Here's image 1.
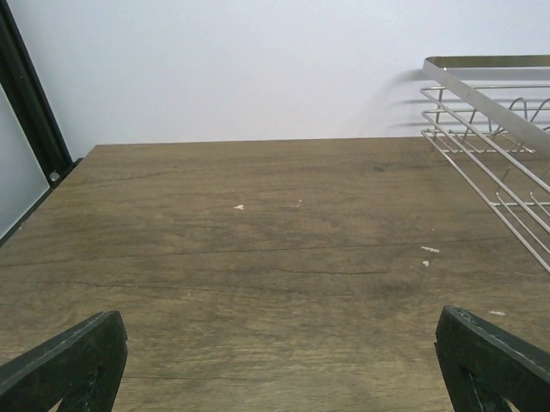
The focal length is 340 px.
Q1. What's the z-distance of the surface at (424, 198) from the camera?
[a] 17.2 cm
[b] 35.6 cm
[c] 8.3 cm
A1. b

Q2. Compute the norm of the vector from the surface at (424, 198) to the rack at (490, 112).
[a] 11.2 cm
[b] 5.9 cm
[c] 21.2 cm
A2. a

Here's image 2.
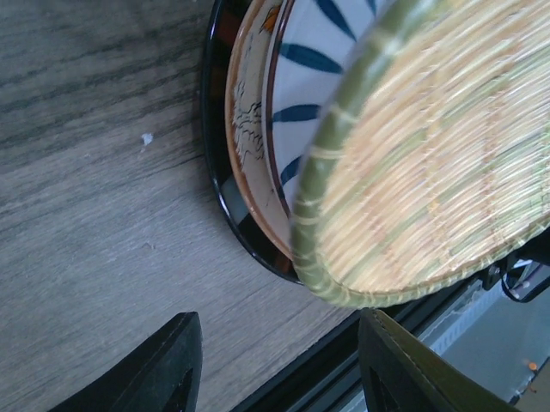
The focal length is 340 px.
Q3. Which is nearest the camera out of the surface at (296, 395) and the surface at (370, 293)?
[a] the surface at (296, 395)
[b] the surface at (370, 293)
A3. b

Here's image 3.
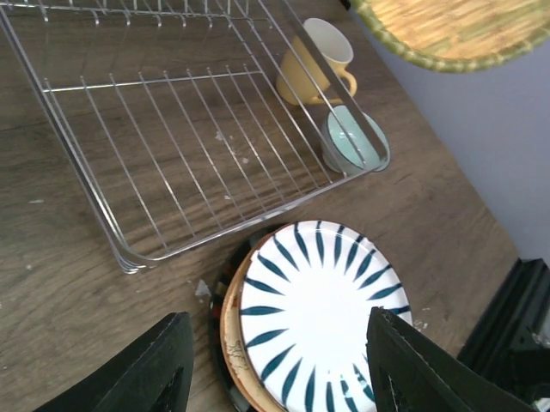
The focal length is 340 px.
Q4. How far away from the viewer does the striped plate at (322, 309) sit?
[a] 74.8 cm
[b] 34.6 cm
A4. b

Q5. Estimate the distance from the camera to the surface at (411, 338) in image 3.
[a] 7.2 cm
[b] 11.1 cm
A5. a

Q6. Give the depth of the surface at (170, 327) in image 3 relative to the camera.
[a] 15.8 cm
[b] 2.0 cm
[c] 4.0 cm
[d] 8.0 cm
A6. d

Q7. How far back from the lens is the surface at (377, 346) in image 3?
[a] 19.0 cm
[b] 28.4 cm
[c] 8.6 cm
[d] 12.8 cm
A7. c

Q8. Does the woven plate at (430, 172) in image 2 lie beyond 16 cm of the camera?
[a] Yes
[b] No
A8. b

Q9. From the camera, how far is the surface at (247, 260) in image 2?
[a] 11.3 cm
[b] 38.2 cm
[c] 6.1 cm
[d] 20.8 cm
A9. d

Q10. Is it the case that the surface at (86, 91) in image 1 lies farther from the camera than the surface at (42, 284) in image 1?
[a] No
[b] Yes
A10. b

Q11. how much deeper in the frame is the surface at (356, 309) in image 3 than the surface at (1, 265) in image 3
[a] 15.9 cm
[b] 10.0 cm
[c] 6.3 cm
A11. b

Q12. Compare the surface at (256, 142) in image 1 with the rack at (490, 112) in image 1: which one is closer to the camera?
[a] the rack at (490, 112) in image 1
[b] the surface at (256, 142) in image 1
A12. a

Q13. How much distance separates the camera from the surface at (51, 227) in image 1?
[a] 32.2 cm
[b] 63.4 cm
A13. a

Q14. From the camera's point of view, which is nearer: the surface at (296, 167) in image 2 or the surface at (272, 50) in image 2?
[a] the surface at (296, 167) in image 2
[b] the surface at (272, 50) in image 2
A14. b

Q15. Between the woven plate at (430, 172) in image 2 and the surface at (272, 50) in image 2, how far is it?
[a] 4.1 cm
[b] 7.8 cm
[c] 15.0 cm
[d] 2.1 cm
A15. b

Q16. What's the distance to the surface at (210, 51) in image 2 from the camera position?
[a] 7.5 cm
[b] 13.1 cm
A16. b

